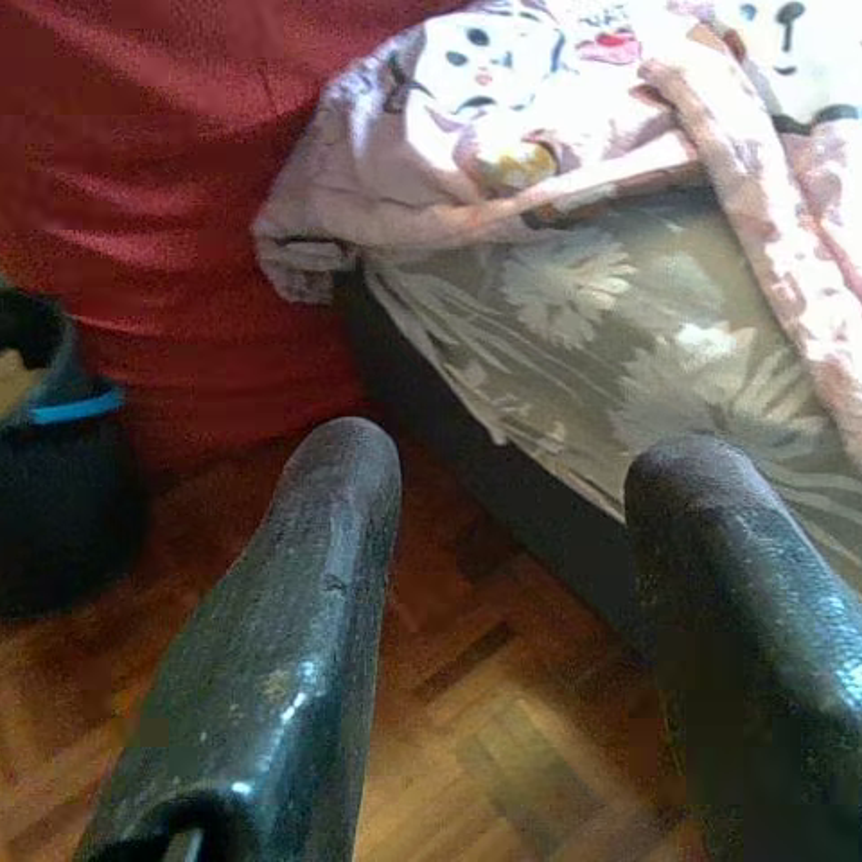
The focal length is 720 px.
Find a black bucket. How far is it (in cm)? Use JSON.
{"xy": [43, 552], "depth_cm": 77.4}
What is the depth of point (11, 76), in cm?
57.7
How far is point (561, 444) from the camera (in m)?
0.586
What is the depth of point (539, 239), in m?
0.519
